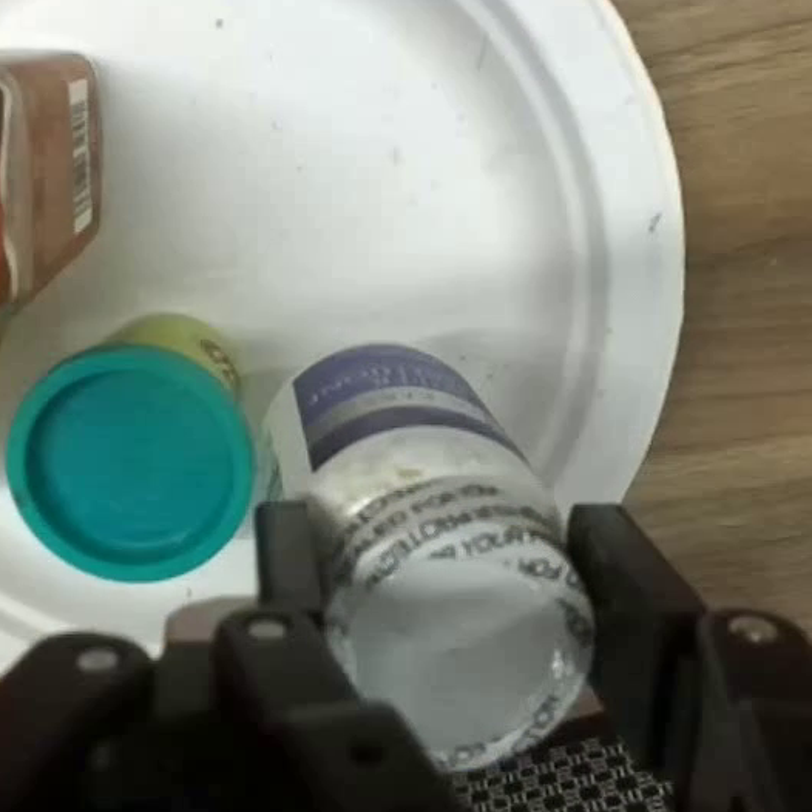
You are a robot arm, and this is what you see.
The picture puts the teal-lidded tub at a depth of 22.9 cm.
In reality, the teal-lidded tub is 4.9 cm wide.
